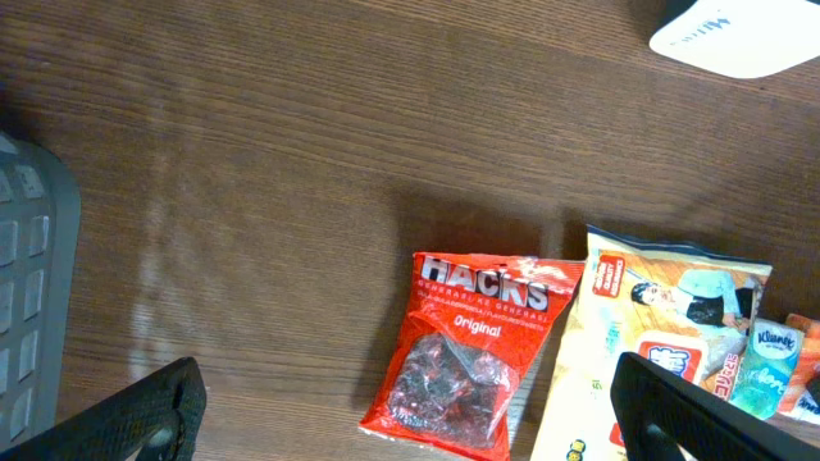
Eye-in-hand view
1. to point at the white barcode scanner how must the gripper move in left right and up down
201 mm to the right and 67 mm up should do it.
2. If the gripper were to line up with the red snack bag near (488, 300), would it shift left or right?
Looks like right.
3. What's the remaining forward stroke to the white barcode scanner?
203 mm forward.
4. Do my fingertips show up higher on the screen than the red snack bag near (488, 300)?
No.
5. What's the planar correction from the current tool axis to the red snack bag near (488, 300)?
Aligning the claw with the red snack bag near (488, 300) in the gripper's own frame takes 52 mm to the right and 91 mm down.
